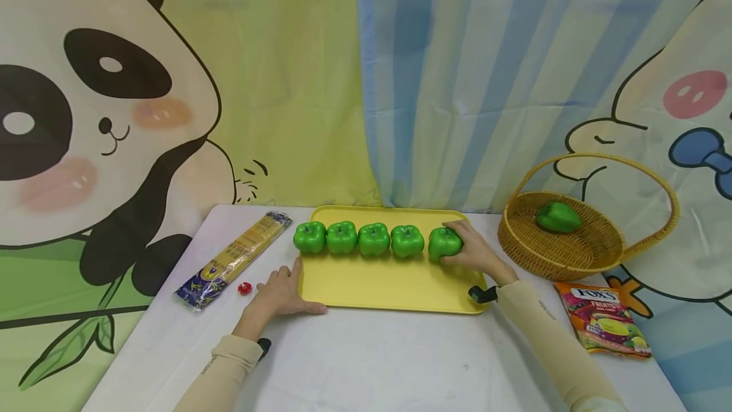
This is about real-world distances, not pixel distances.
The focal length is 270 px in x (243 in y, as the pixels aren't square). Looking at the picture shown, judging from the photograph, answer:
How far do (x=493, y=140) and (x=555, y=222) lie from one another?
28.9 cm

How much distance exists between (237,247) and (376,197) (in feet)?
1.205

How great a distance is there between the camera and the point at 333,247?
0.601 metres

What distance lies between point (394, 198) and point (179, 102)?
530mm

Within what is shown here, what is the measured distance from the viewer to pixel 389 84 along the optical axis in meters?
0.491

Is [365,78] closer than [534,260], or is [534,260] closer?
[365,78]

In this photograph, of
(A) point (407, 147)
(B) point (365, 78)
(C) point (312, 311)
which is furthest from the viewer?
(A) point (407, 147)

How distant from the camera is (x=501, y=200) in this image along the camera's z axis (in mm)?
716

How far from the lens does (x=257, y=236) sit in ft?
2.185

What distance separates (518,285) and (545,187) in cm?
36.1

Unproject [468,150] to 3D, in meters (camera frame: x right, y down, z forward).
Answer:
(0.222, -0.139, 0.593)

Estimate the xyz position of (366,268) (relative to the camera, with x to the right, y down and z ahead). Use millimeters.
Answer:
(-6, 159, 623)

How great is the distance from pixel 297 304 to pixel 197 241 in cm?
36.2

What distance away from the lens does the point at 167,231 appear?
594mm

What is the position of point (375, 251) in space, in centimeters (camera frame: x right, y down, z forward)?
(1.6, 11.3, 60.5)

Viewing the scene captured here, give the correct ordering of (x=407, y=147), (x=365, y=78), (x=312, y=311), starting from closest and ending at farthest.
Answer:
(x=365, y=78) → (x=312, y=311) → (x=407, y=147)

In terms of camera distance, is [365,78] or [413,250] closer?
[365,78]

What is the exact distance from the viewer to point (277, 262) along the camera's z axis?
63.8 cm

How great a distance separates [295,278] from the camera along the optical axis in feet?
1.837

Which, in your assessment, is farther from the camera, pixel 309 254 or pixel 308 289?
pixel 309 254

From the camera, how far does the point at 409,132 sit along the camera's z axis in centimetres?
57.5

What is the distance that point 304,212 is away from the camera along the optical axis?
0.747 meters

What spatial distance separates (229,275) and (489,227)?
0.667 meters
